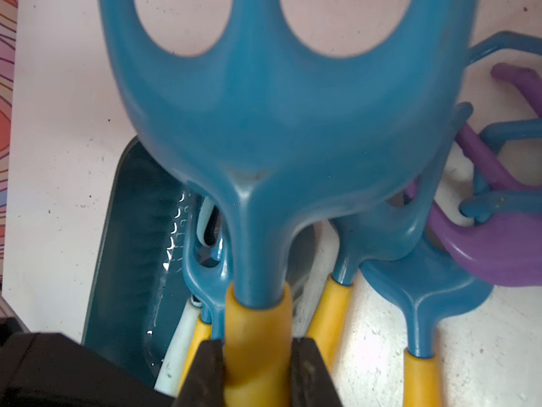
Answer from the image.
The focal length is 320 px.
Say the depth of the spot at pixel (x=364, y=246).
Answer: ~0.185 meters
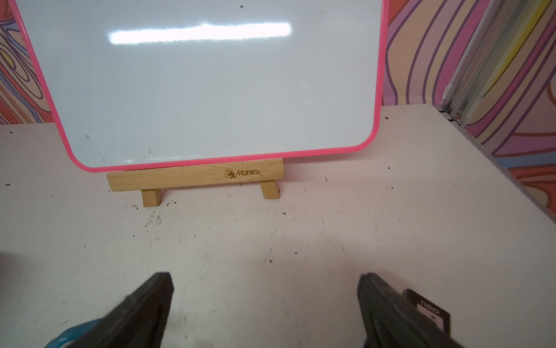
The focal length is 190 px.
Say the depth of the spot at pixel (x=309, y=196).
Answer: ~0.232 meters
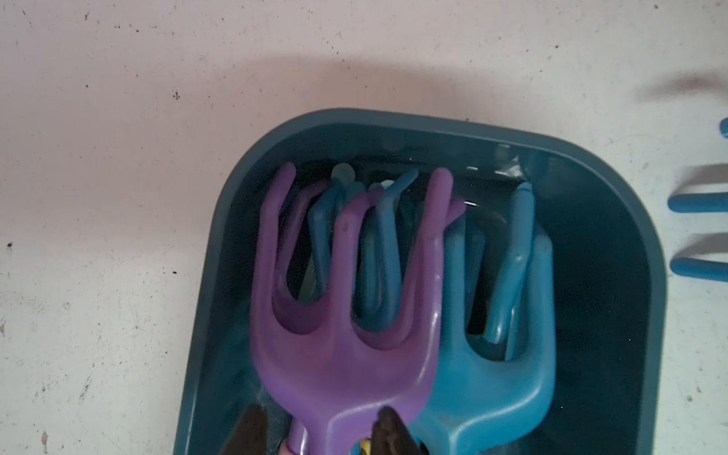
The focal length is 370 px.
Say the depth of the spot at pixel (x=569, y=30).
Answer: ~0.214 meters
